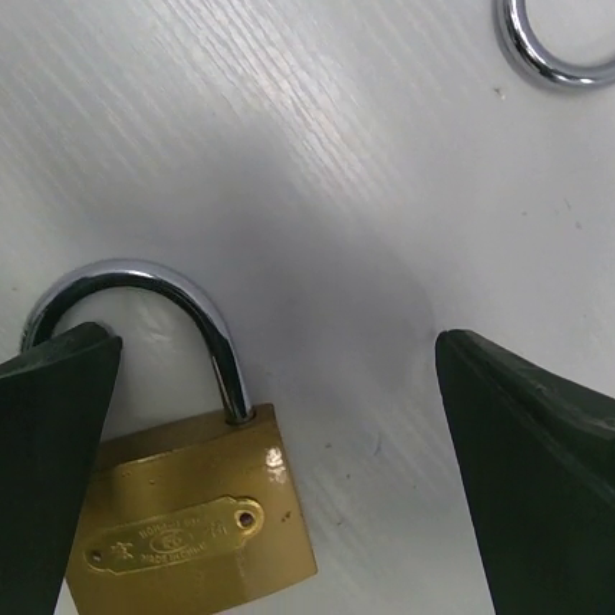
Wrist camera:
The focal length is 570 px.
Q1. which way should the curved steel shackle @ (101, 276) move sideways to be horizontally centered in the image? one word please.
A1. right

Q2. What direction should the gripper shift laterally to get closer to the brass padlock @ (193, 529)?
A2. left

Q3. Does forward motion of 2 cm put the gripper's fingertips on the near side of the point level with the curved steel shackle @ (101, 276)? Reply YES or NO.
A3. NO

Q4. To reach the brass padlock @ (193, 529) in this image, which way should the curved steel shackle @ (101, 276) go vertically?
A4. down

